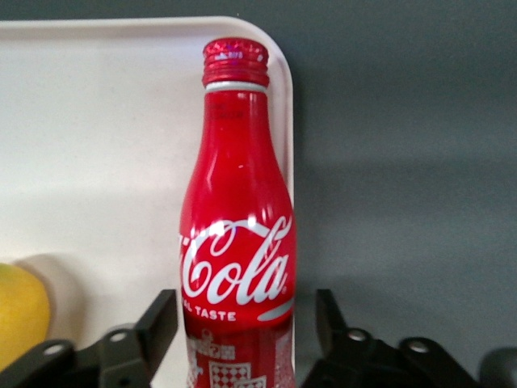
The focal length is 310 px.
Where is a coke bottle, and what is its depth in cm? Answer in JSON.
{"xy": [237, 229], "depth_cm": 11.8}
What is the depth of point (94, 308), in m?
0.175
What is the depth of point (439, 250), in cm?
17.4
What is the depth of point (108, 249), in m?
0.173
